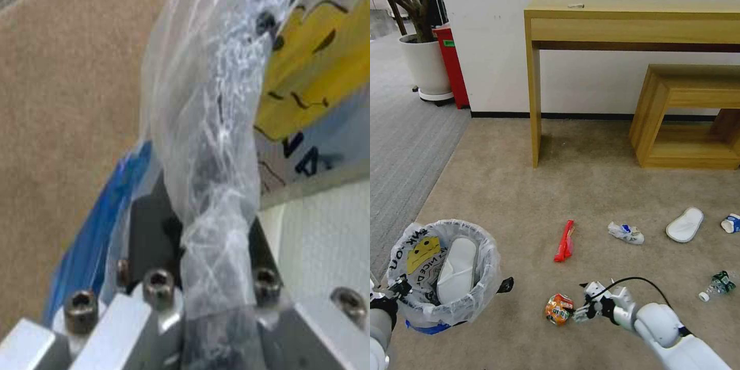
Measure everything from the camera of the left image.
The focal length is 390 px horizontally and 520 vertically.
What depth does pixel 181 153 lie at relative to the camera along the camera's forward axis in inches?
4.46

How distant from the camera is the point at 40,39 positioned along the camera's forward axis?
0.504 m

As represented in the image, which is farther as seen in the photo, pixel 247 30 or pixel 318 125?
pixel 318 125

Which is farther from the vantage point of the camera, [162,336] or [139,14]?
[139,14]

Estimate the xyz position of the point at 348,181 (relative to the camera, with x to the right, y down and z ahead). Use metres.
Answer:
(0.086, -0.002, 0.212)

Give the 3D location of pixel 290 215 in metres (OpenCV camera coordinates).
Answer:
(0.060, 0.013, 0.224)

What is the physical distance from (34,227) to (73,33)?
0.222m

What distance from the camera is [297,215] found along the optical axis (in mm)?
222

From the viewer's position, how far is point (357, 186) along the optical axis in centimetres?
21.0

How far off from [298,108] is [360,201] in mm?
52

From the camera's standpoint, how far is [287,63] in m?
0.172

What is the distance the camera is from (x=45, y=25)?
20.23 inches

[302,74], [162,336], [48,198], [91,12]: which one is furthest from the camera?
[91,12]

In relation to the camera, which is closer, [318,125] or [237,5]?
[237,5]

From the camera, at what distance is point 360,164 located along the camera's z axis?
0.687ft

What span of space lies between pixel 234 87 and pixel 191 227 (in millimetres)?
31

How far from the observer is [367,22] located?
0.164 meters

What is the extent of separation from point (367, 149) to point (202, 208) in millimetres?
135

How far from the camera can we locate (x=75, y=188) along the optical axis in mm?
455

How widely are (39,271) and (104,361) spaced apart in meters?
0.369

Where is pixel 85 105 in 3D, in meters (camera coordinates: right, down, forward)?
(-0.131, -0.078, 0.497)

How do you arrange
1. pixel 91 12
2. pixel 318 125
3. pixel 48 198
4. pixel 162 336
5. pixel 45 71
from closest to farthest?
pixel 162 336, pixel 318 125, pixel 48 198, pixel 45 71, pixel 91 12

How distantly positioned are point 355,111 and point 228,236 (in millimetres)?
126
